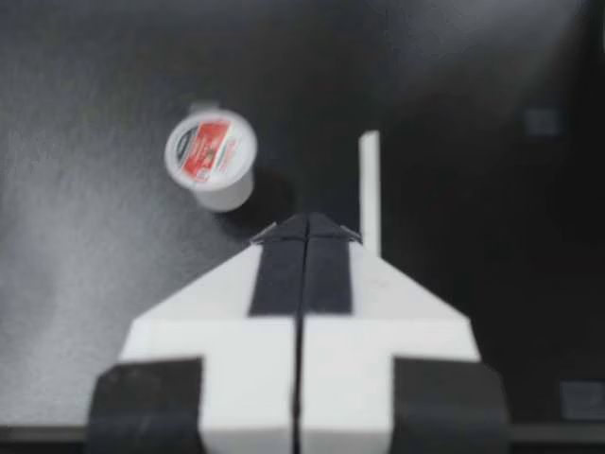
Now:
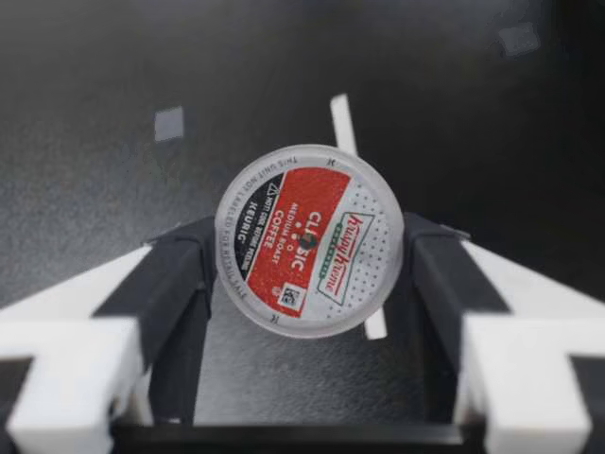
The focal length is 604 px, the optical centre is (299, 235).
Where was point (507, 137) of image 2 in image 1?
[525, 208]
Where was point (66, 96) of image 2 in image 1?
[104, 54]
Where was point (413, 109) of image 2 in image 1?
[445, 158]
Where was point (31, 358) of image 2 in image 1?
on the gripper
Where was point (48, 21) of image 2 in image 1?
out of view
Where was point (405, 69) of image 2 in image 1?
[445, 115]
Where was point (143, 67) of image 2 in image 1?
[188, 44]
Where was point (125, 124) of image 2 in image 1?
[162, 101]
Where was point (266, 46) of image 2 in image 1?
[315, 55]
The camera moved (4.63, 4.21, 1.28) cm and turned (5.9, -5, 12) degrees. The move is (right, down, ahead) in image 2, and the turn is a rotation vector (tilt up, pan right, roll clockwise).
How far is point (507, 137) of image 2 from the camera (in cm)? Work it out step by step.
Match in image 1: (525, 208)
Lens distortion: small
With the camera's turn undone = (525, 208) rotated by (-5.9, 5, -12) degrees = (582, 216)
Shift in y = 216 - 137 = 79 px
Pixels from centre = 216 - 235 = -19 px
Depth = (focal length * move down - pixels from centre * move ahead) / shift = (604 * 4.21 - (-19) * 1.28) / 79 = (2542.84 - (-24.32)) / 79 = 2567.16 / 79 = 32.5 cm
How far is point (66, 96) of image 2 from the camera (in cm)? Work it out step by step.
Match in image 1: (104, 54)
Lens distortion: small
With the camera's turn undone = (104, 54) rotated by (-5.9, 5, -12) degrees = (139, 160)
Shift in x = 139 - 66 = 73 px
Pixels from centre = 139 - 299 = -160 px
Depth = (focal length * move right - pixels from centre * move ahead) / shift = (604 * 4.63 - (-160) * 1.28) / 73 = (2796.52 - (-204.8)) / 73 = 3001.32 / 73 = 41.1 cm
